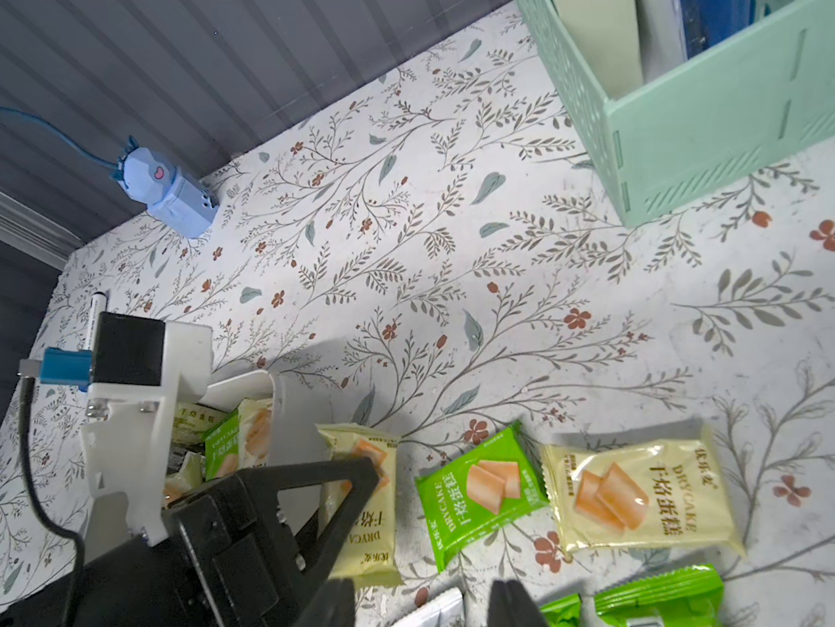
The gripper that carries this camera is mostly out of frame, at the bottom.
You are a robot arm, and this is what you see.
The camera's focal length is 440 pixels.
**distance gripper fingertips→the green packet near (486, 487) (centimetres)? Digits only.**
16.2

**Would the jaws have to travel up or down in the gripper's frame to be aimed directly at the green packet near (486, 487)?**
down

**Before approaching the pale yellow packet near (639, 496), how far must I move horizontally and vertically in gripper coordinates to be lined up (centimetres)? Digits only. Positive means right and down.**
10.3, 6.7

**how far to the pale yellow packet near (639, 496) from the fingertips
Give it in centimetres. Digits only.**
15.8

